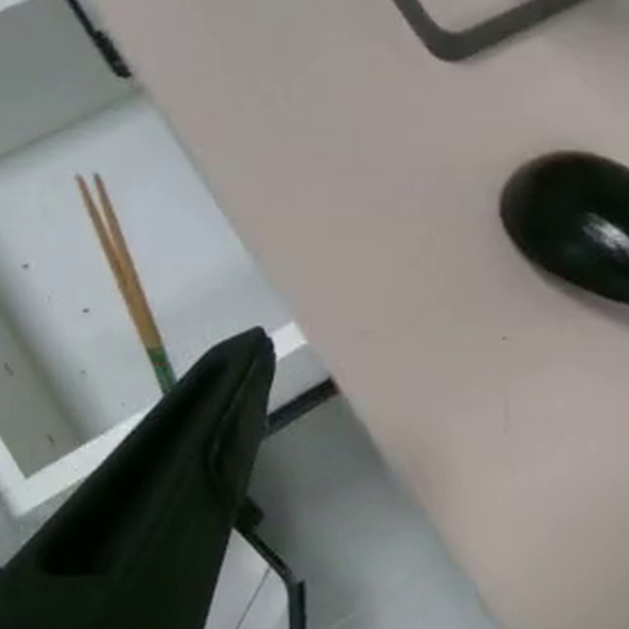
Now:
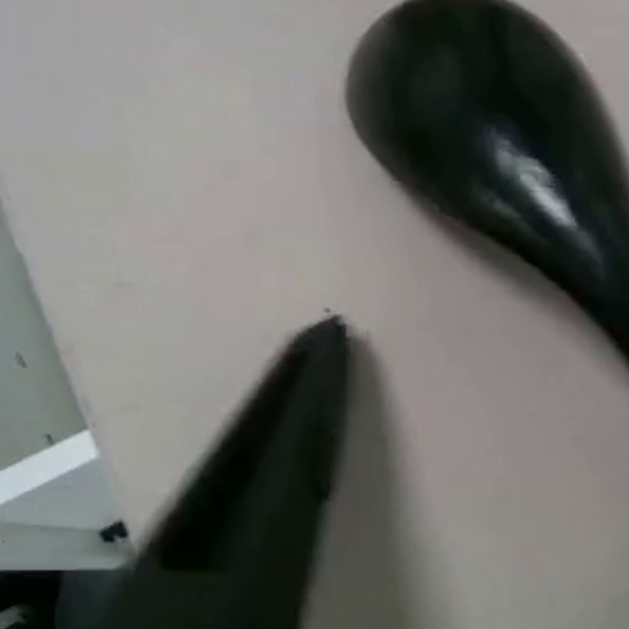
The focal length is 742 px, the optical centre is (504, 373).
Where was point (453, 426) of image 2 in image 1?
[594, 402]
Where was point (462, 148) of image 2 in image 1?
[601, 240]
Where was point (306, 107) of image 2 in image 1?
[468, 203]
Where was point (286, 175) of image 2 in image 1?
[464, 250]
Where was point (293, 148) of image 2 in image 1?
[465, 232]
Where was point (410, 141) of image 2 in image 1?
[565, 235]
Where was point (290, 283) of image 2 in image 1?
[481, 322]
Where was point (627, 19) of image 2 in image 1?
out of view
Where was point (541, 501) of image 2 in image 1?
out of view
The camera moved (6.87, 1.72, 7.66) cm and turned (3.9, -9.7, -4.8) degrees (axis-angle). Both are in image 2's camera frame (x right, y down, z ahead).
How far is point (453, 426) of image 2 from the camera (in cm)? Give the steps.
Match in image 1: (594, 402)
Lens distortion: small
Corrected for the turn = (594, 402) rotated by (-3.9, 9.7, 4.8) degrees = (721, 468)
Disparity in x = 721 - 453 = 268 px
Pixels from centre = 721 - 504 = 217 px
Depth = (focal length * move right - pixels from centre * move ahead) / disparity = (742 * 6.87 - 217 * 7.66) / 268 = (5097.54 - 1662.22) / 268 = 3435.32 / 268 = 12.8 cm
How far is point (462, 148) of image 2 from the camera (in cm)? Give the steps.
Match in image 1: (601, 240)
Lens distortion: small
Corrected for the turn = (601, 240) rotated by (-3.9, 9.7, 4.8) degrees = (740, 302)
Disparity in x = 740 - 462 = 278 px
Pixels from centre = 740 - 504 = 236 px
Depth = (focal length * move right - pixels from centre * move ahead) / disparity = (742 * 6.87 - 236 * 7.66) / 278 = (5097.54 - 1807.76) / 278 = 3289.78 / 278 = 11.8 cm
